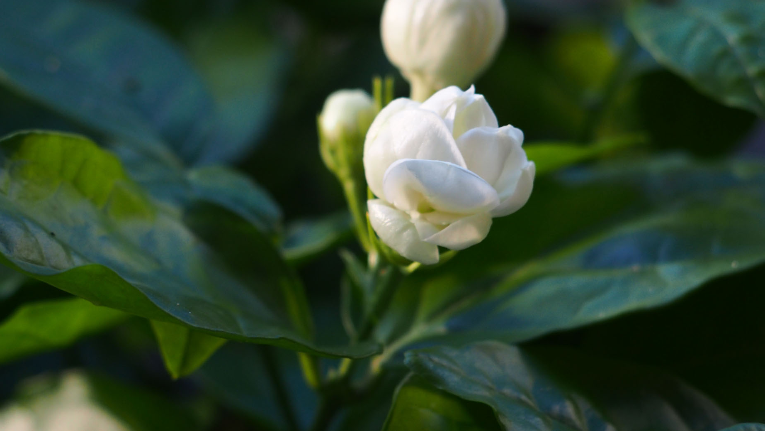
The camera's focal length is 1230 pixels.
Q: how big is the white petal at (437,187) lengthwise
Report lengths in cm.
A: 1.6
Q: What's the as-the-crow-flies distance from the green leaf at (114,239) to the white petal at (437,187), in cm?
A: 5.5
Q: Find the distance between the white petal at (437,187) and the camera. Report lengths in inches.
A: 6.7
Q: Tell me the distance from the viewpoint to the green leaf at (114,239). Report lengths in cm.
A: 19.3
